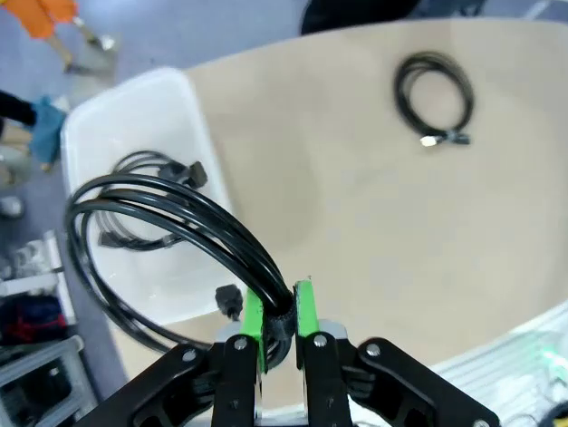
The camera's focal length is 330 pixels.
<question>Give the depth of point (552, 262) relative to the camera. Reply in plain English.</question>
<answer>In this image, the depth of point (552, 262) is roughly 47.8 centimeters.</answer>
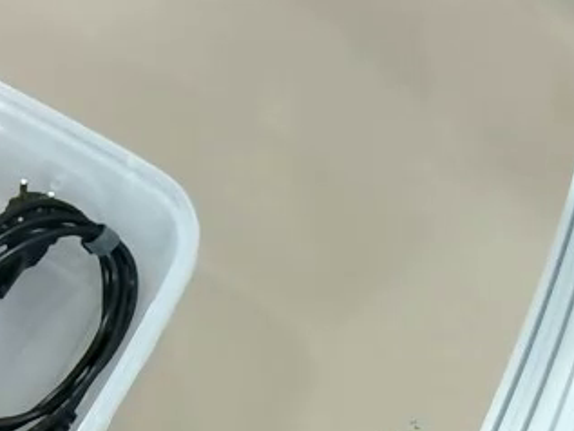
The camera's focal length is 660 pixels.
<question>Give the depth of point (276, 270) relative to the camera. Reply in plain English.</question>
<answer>In this image, the depth of point (276, 270) is roughly 44.3 centimeters.</answer>
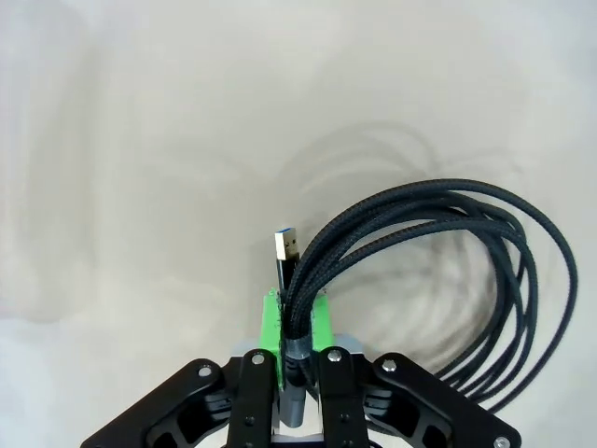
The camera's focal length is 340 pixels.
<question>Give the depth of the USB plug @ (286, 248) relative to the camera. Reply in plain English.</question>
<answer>In this image, the depth of the USB plug @ (286, 248) is roughly 15.3 centimeters.</answer>
